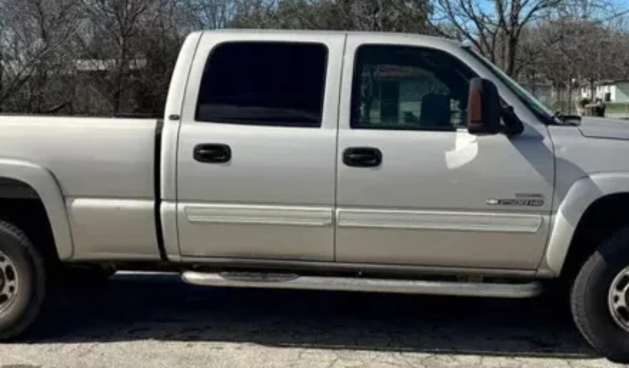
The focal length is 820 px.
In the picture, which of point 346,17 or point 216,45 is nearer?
point 216,45

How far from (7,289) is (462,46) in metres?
3.36

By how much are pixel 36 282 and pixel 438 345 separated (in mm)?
2663

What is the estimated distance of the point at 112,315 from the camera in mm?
6126

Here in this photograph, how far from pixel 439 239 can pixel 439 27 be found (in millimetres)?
18936

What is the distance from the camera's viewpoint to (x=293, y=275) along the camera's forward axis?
5.18 metres

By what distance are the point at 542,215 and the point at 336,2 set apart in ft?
80.3

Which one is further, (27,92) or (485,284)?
(27,92)

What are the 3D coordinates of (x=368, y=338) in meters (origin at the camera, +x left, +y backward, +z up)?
(-0.36, -5.58, -1.04)

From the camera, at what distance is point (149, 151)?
200 inches

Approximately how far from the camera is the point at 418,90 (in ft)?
16.9

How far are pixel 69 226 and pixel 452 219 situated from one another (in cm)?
241

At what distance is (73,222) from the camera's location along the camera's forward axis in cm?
521

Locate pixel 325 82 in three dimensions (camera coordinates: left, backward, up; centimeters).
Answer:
(-7, -514, 63)

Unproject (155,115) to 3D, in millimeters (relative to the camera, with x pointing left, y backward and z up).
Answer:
(1173, -6019, 505)

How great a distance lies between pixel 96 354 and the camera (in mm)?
5169

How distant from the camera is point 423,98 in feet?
16.9

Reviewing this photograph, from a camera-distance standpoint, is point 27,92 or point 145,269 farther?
point 27,92

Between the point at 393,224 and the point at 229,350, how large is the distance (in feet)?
4.42

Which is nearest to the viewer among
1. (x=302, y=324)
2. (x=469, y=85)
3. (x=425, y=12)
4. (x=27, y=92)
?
(x=469, y=85)

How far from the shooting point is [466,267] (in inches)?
202

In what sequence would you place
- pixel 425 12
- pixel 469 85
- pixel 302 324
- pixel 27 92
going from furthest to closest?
pixel 27 92 > pixel 425 12 > pixel 302 324 > pixel 469 85

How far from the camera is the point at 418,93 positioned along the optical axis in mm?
5148
